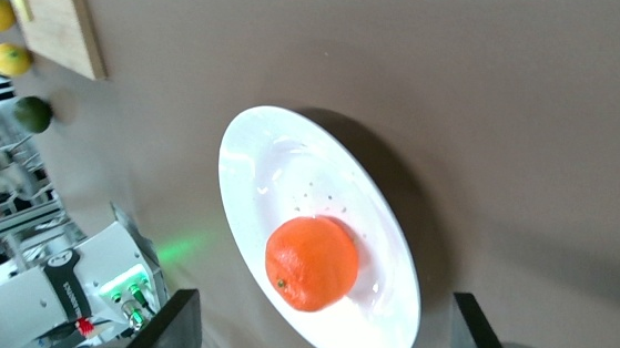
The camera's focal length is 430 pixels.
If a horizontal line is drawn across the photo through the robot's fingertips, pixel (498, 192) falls above it.
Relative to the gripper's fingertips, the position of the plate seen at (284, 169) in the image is higher.
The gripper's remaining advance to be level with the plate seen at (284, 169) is 20.0 cm.
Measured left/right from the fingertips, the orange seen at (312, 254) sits 2.0 cm to the left.
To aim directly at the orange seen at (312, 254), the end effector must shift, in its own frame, down.
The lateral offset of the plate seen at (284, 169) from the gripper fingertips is 4.8 cm to the left.
